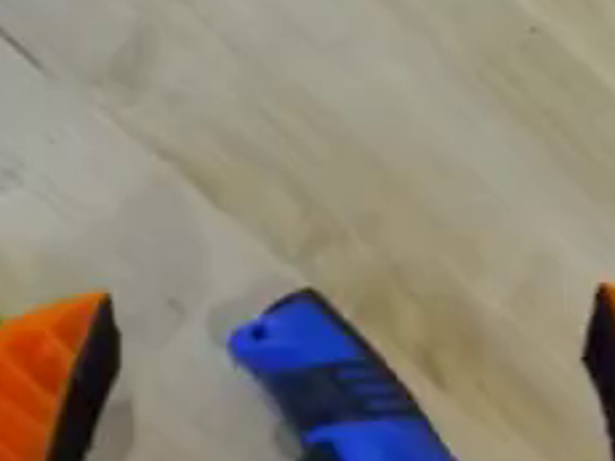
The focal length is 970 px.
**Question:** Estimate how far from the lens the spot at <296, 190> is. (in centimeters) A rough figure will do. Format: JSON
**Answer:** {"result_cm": 43}

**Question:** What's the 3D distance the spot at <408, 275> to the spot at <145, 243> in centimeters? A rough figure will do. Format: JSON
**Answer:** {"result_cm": 12}

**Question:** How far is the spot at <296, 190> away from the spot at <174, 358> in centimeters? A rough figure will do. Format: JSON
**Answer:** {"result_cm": 9}

